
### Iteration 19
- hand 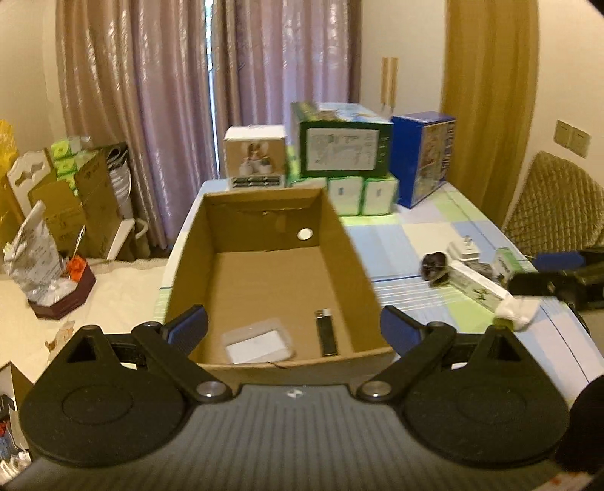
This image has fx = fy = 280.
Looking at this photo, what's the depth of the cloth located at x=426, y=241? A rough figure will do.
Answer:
0.58 m
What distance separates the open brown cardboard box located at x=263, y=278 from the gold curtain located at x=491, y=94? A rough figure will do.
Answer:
0.97 m
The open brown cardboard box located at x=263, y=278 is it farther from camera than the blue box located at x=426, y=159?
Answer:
No

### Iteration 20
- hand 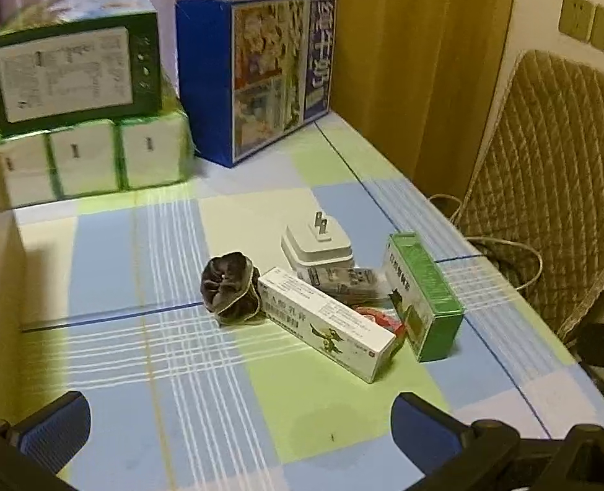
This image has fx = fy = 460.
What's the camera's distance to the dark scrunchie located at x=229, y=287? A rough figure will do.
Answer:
0.39 m
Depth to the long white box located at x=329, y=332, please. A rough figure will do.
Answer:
0.37 m
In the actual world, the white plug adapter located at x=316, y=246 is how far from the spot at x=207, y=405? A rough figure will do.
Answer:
0.19 m

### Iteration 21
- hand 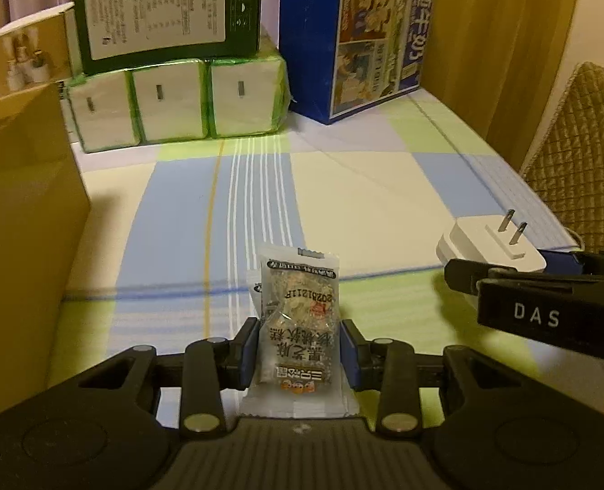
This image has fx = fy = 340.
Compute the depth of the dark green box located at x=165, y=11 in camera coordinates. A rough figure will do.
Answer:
0.26 m

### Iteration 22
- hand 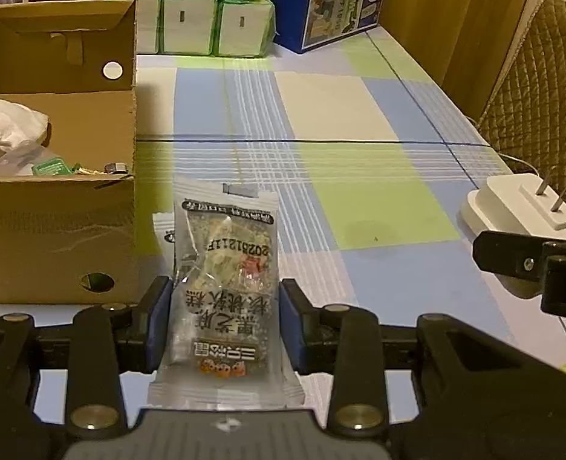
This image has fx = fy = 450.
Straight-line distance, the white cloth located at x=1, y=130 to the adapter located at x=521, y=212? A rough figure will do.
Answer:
0.46 m
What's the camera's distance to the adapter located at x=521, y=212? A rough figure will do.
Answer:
0.20 m

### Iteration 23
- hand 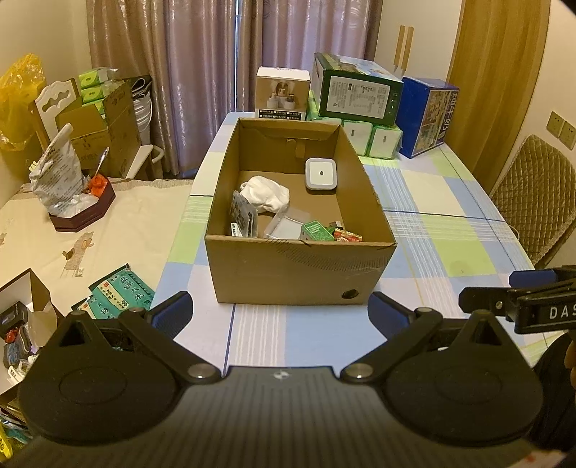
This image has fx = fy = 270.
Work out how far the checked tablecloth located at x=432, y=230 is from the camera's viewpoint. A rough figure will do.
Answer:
0.51 m
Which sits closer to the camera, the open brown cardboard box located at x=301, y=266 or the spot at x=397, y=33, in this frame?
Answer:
The open brown cardboard box located at x=301, y=266
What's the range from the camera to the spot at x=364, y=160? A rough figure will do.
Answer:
0.68 m
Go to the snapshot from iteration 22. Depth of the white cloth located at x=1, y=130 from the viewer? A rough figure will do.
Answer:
0.40 m
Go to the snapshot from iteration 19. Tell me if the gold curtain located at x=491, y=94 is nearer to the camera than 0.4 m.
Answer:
No
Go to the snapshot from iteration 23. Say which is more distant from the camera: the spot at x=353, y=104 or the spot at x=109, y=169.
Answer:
The spot at x=109, y=169
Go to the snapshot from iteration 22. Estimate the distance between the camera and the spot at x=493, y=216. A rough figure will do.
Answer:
0.21 m
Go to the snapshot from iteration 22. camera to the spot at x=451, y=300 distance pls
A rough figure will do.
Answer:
0.41 m
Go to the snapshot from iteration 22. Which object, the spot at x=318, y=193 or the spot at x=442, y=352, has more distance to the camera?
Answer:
The spot at x=318, y=193
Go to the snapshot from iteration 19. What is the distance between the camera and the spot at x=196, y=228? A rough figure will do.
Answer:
0.41 m
